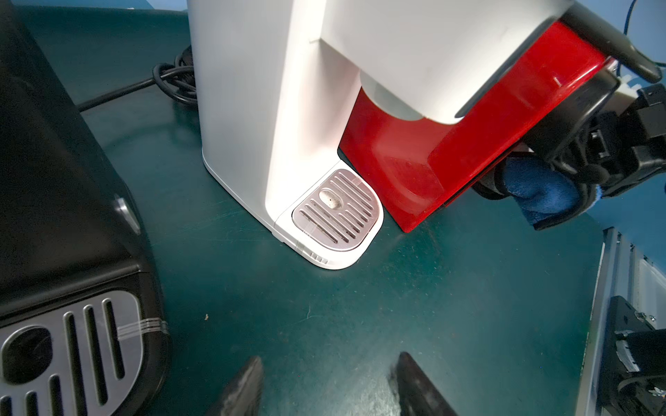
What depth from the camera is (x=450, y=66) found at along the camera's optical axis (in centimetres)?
10.1

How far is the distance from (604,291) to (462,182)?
338 mm

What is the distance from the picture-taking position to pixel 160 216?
0.644 feet

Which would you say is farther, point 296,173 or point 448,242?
point 448,242

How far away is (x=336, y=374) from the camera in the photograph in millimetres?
182

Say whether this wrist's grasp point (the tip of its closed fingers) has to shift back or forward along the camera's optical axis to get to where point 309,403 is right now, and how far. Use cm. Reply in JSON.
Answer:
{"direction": "forward", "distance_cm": 7.3}

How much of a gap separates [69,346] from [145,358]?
0.04 metres

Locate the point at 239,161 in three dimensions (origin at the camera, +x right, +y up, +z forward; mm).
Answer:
(-73, 39, 190)

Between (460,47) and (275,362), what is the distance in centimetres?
20.8

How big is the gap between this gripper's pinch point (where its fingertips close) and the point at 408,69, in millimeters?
119

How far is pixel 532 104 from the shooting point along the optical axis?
0.16 metres

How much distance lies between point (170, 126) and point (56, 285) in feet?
0.53

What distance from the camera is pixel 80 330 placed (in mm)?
136

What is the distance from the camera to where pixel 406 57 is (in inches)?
4.14

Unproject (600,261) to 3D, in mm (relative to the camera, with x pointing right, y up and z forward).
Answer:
(438, -72, 375)

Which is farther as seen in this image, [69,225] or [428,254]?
[428,254]

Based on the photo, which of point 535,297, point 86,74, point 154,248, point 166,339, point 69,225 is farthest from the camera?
point 535,297

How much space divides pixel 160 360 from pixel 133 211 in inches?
4.11

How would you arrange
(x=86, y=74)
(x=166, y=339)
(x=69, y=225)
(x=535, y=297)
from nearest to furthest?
(x=69, y=225) → (x=166, y=339) → (x=86, y=74) → (x=535, y=297)

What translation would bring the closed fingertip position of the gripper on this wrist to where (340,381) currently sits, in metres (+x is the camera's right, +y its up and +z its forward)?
(0.008, -0.072, 0.086)

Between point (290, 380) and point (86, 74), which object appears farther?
point (86, 74)

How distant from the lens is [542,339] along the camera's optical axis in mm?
263

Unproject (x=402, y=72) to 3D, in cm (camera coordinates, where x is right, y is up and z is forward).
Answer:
(3.4, 6.2, 10.9)

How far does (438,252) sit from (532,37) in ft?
0.71

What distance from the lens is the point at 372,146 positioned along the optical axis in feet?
0.88

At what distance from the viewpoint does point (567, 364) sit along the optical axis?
258 mm

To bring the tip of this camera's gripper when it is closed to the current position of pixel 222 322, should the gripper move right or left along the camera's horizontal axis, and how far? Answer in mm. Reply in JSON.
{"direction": "left", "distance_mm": 80}
